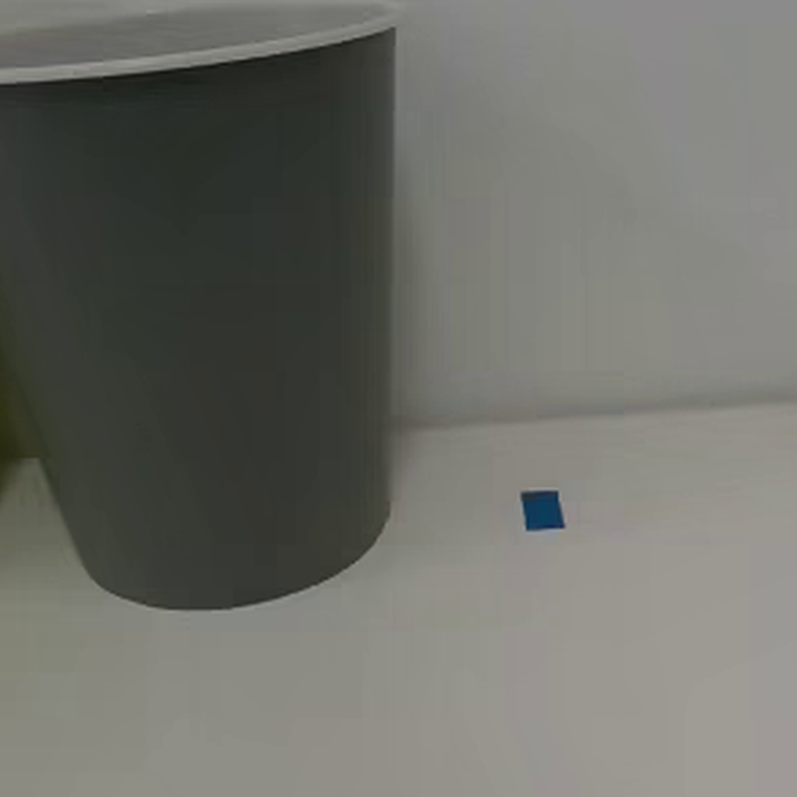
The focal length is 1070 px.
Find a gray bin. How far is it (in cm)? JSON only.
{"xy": [191, 315], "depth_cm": 39.7}
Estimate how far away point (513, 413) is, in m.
0.631
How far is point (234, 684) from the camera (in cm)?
43.2
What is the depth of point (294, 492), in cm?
45.8
